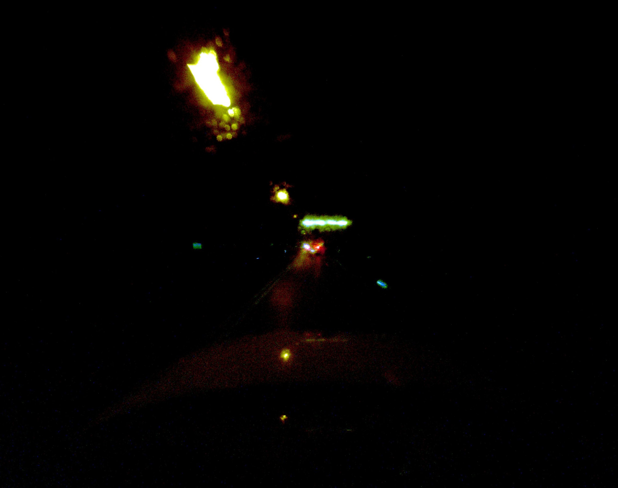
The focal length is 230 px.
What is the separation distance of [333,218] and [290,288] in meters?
30.8

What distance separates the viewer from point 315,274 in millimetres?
37865

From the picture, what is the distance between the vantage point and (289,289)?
8.06 metres

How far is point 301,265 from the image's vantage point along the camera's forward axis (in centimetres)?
3804

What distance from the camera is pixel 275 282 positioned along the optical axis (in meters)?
9.36

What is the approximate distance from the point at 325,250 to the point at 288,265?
2164 centimetres

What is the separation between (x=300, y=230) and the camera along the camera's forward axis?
38.1 meters

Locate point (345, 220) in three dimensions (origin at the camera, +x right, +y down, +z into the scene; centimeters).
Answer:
(531, -354, 3801)

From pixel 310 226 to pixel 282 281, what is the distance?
28697 mm

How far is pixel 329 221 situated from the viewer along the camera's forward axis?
125 ft

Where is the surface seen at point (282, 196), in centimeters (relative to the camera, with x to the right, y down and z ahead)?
(-219, -323, 1646)

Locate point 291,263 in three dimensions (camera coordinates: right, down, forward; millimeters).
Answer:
(-1719, 1629, 18522)

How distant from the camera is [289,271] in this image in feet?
43.6

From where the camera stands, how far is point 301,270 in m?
38.0

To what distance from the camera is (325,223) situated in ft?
125
